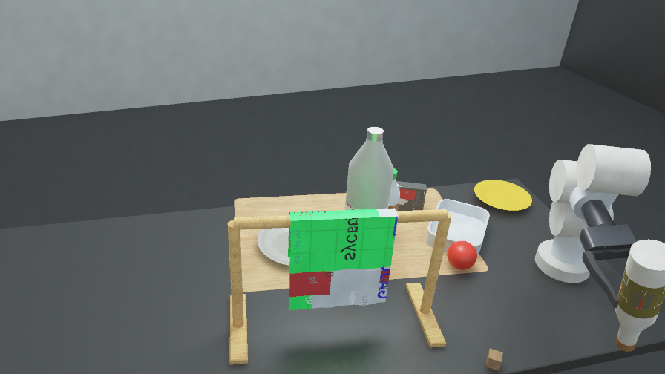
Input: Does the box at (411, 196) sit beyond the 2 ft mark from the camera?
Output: yes
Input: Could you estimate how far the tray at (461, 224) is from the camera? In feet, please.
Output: around 4.2 ft
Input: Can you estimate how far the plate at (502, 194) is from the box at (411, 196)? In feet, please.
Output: around 0.9 ft
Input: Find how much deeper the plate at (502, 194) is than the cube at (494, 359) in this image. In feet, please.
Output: around 1.6 ft
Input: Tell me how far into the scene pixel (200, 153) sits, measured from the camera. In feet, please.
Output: around 9.5 ft
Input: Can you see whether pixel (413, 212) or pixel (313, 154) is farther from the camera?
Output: pixel (313, 154)
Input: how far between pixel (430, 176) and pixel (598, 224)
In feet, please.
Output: around 6.2 ft
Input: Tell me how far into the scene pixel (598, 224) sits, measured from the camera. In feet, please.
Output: around 3.1 ft
